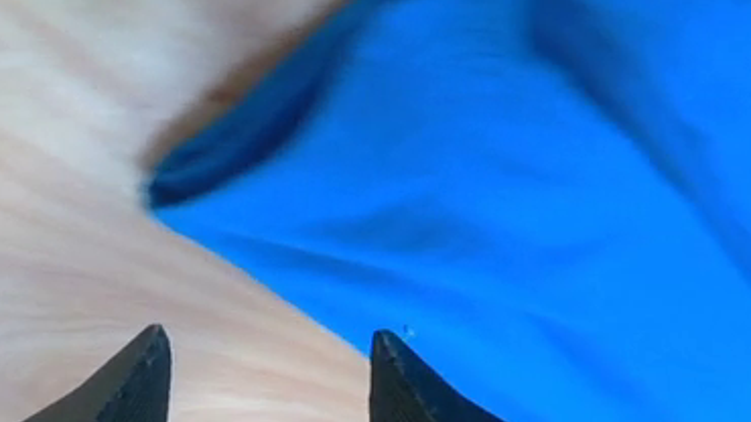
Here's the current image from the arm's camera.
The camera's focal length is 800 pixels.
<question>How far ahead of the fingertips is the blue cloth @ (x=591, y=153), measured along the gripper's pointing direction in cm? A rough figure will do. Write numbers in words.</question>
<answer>Seven centimetres.</answer>
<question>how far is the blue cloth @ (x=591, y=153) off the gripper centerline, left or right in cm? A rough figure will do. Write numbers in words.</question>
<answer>Right nine centimetres.</answer>
